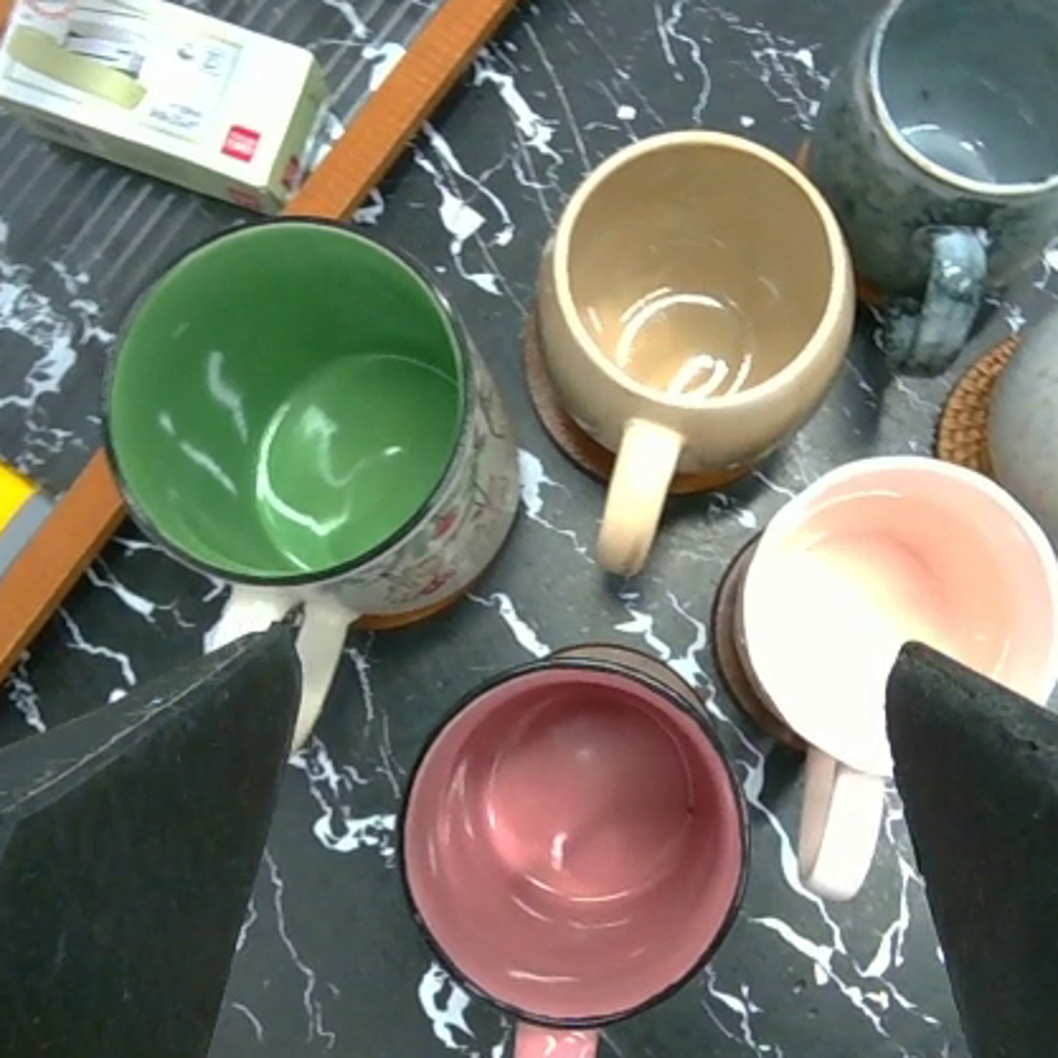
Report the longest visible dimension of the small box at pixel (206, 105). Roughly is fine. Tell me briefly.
Approximately 12 cm.
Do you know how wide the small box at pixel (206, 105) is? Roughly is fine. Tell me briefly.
6 cm, roughly.
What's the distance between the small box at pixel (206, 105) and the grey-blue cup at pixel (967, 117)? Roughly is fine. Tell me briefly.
roughly 28 cm
